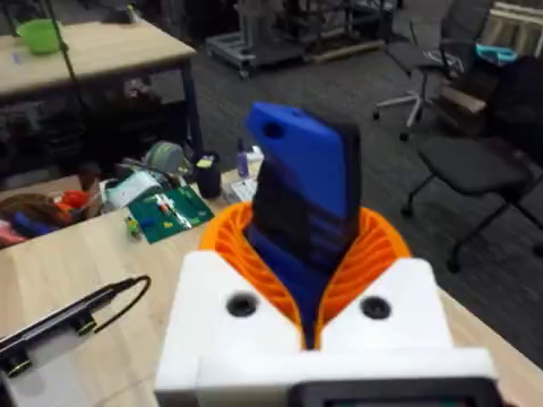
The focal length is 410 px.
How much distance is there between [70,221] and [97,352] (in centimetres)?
59.2

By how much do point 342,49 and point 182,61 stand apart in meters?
3.337

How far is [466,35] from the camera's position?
3.005m

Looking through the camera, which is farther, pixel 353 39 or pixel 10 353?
pixel 353 39

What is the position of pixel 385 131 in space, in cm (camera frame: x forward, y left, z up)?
(360.5, -100.8, 63.8)

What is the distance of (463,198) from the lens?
2.778 metres

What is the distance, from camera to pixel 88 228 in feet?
3.455

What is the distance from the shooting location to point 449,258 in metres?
2.268

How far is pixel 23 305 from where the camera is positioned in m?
0.868

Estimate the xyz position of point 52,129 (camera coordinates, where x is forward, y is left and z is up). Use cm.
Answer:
(278.5, 142.5, 48.6)

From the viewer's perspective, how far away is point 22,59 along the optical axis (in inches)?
95.89

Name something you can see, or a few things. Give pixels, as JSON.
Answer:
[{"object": "blue screwdriver", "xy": [303, 170]}]

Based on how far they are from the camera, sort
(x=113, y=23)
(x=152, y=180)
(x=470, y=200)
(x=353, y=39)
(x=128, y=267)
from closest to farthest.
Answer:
(x=128, y=267), (x=152, y=180), (x=470, y=200), (x=113, y=23), (x=353, y=39)

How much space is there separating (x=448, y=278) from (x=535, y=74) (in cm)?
114.4

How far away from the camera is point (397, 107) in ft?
13.134

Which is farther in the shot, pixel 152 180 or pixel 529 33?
pixel 529 33

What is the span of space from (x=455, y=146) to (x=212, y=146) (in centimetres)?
194.9

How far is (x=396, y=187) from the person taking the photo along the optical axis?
2.917 m
